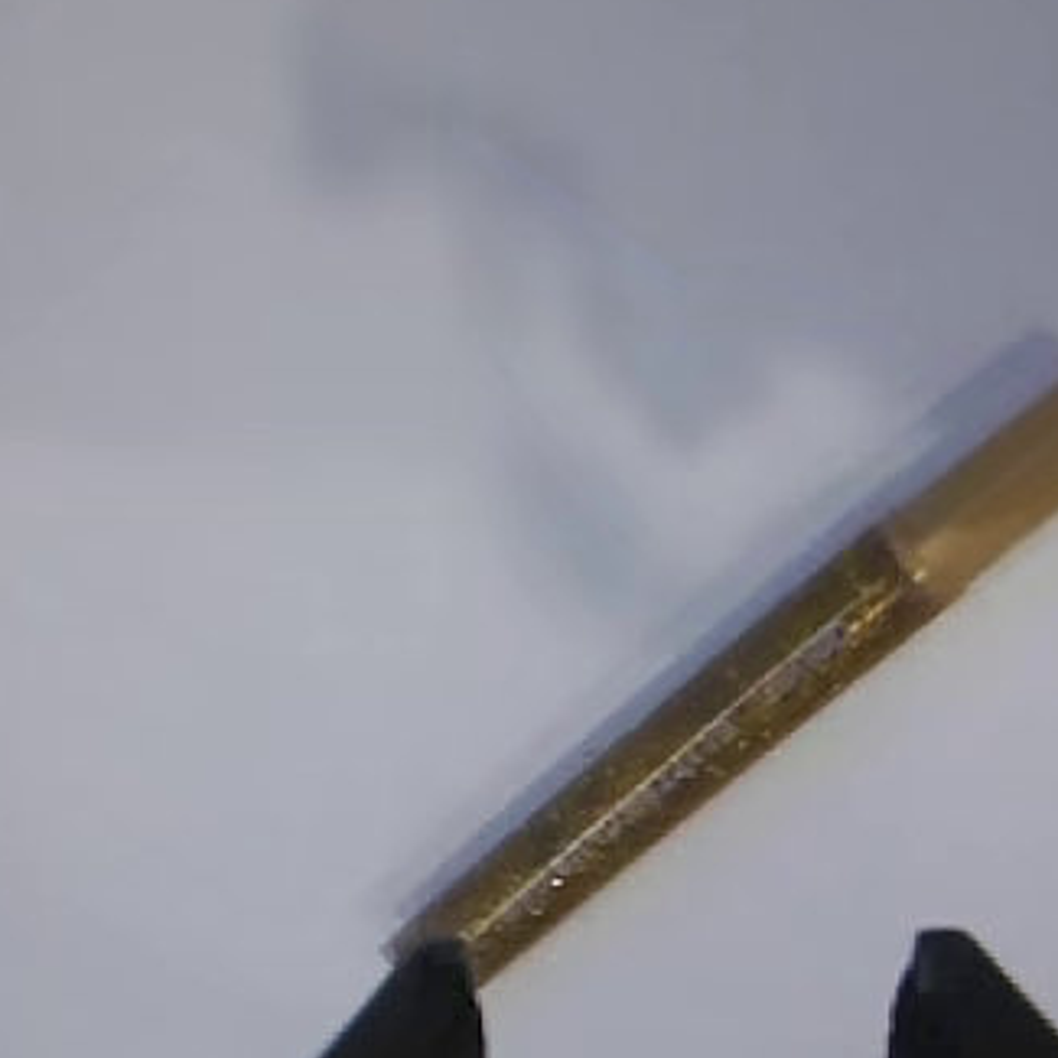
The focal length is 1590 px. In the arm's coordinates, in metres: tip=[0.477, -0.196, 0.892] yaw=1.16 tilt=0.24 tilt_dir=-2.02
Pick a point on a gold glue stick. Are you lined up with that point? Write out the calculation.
Gold glue stick: at (769, 678)
Where the gripper would land: (839, 550)
Error right in the image ≈ -0.007 m
Error up in the image ≈ -0.016 m
Image right, in the arm's axes = (cos(yaw), sin(yaw)) = (cos(1.16), sin(1.16)) = (0.399, 0.917)
Image up, in the arm's axes = (-sin(yaw), cos(yaw)) = (-0.917, 0.399)
Move = error right · image right + error up · image up = -0.007 · (0.399, 0.917) + (-0.016) · (-0.917, 0.399) = (0.012, -0.013) m
Goal = tip + move = (0.477, -0.196) + (0.012, -0.013) = (0.489, -0.209) m
Distance to move = √(0.012² + (-0.013)²) = 0.018 m
Lined up (within 0.02 m)? 0.018 < 0.02, so yes
